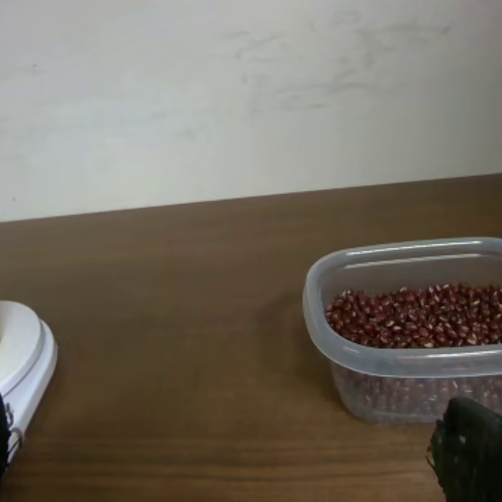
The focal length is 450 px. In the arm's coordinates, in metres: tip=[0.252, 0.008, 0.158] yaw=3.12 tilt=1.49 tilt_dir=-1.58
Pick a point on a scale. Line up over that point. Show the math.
Scale: pixel (16, 371)
Spot straight below the gripper: below the picture
Offset right in the picture ≈ -0.171 m
Offset up in the picture ≈ 0.169 m
Picture right, in the arm's axes = (cos(yaw), sin(yaw)) = (cos(3.12), sin(3.12)) = (-1.000, 0.022)
Picture up, in the arm's axes = (-sin(yaw), cos(yaw)) = (-0.022, -1.000)
Move = offset right × picture right + offset up × picture up = -0.171 × (-1.000, 0.022) + 0.169 × (-0.022, -1.000) = (0.167, -0.173) m
Goal = tip + move = (0.252, 0.008) + (0.167, -0.173) = (0.419, -0.165) m
Distance to move = √(0.167² + (-0.173)²) = 0.240 m
Lined up before moving (within 0.02 m)? 0.240 ≥ 0.02, so no
